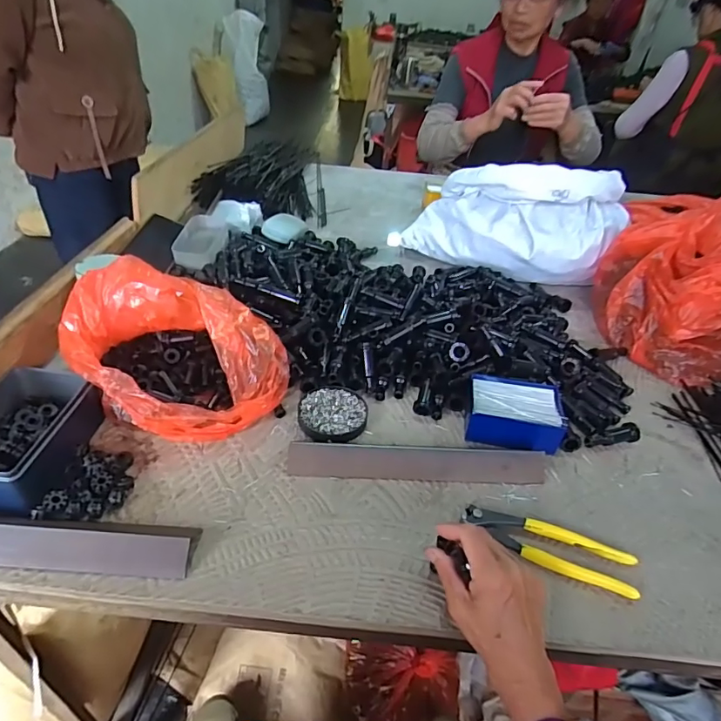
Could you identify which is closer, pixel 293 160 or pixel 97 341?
pixel 97 341

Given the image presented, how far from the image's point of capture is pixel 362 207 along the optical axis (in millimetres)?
1190

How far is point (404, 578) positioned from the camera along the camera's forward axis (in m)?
0.447

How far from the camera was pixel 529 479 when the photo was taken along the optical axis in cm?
54.8

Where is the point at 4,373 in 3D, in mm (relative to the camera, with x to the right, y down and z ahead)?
(-394, 14, 539)

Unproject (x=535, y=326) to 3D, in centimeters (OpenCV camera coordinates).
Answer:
(26.9, -5.1, 74.6)

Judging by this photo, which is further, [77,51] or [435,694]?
[77,51]

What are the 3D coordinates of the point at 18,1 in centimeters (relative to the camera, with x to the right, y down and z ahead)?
(-80.8, -84.9, 115.2)

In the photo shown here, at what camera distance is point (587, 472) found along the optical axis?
0.572 m

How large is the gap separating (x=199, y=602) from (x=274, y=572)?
6.6 centimetres

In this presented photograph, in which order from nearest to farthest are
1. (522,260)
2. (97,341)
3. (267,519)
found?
1. (267,519)
2. (97,341)
3. (522,260)

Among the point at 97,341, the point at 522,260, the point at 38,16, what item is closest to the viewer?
the point at 97,341

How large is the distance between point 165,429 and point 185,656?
2.644 feet

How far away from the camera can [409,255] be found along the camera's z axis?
101.8cm

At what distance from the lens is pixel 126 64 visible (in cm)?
138.4

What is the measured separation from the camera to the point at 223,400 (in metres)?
0.606

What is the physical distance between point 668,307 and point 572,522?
16.64 inches

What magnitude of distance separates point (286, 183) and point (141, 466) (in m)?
0.882

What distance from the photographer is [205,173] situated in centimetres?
106.5

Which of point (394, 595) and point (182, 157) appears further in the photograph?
point (182, 157)

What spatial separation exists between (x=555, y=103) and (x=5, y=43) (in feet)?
4.598

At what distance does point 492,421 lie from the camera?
1.917ft

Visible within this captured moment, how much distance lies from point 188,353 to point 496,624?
1.511ft
